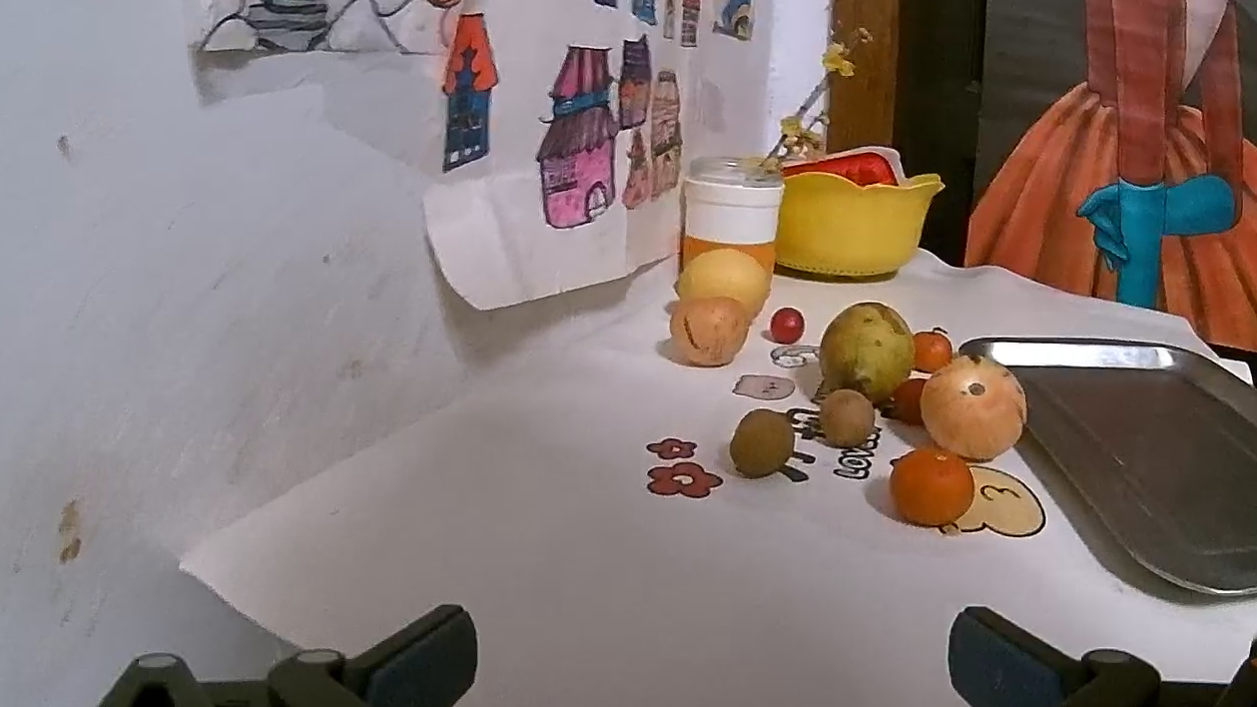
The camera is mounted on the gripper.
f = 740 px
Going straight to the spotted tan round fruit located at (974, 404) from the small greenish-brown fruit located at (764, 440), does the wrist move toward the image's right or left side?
right
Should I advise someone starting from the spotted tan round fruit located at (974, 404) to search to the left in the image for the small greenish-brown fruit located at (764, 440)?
yes
